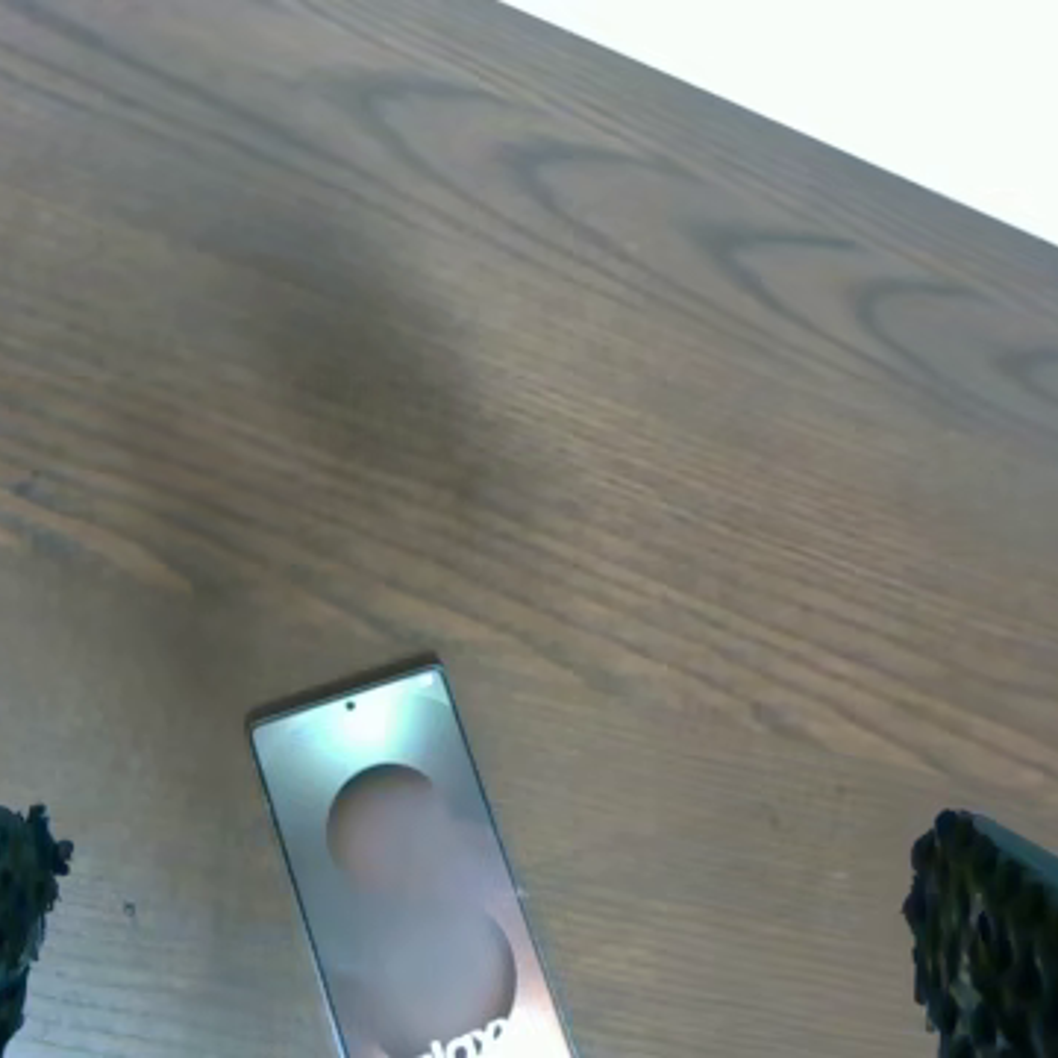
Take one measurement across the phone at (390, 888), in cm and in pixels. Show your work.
Physical span ≈ 7.4 cm
Edges: (303, 913), (503, 856)
Apparent span = √((503 - 303)² + (913 - 856)²) = 208 px
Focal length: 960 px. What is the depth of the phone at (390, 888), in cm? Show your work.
Depth = focal length · physical span / apparent span = 960 · 7.4 / 208 = 34.2 cm
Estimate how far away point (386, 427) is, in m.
0.40
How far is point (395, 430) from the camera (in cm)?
40.3
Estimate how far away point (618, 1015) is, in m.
0.36
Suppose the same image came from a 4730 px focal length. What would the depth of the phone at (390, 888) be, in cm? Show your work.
Depth = focal length · physical span / apparent span = 4730 · 7.4 / 208 = 168.3 cm
